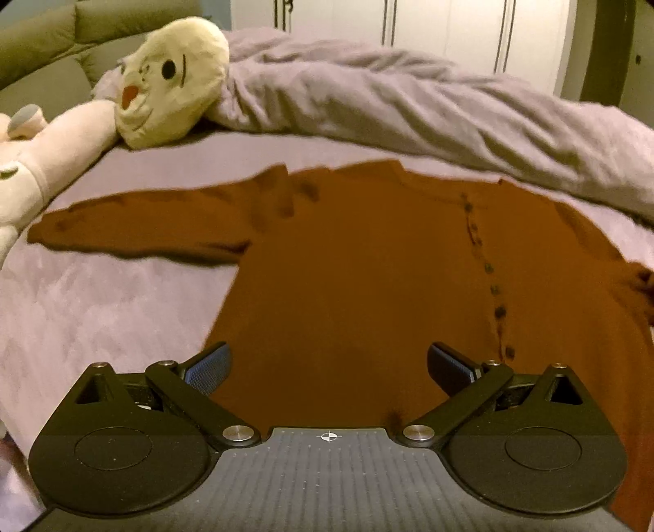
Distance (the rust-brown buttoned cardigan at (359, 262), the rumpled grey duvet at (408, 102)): 33.9 cm
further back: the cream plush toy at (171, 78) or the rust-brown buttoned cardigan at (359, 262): The cream plush toy
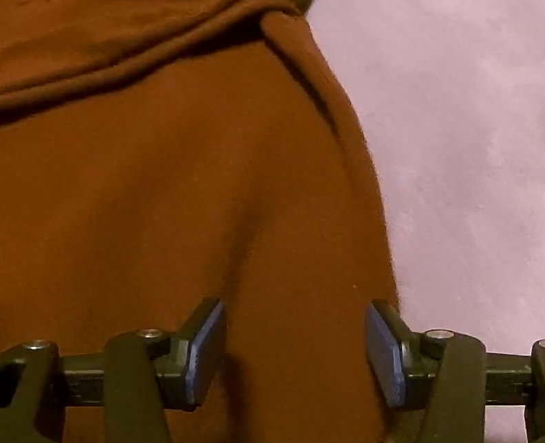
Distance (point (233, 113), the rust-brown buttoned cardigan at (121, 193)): 6.4 cm
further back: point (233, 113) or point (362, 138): Point (233, 113)
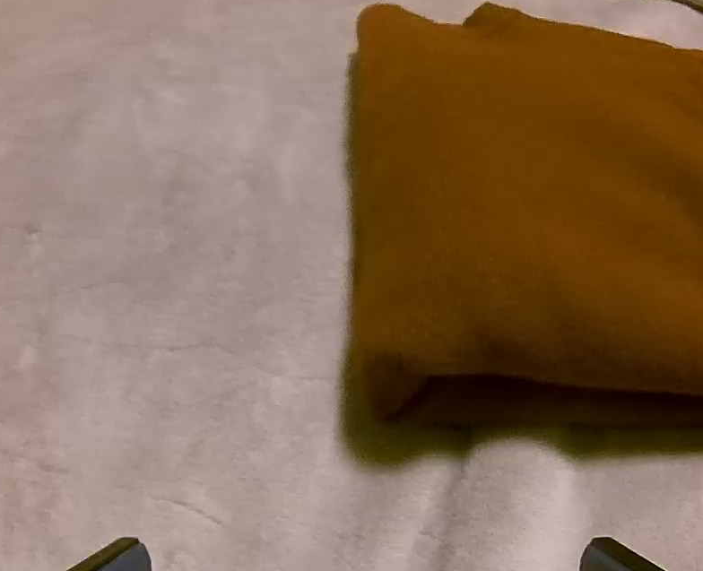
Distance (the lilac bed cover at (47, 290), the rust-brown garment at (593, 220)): 23.1 cm
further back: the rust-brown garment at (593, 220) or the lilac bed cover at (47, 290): The lilac bed cover
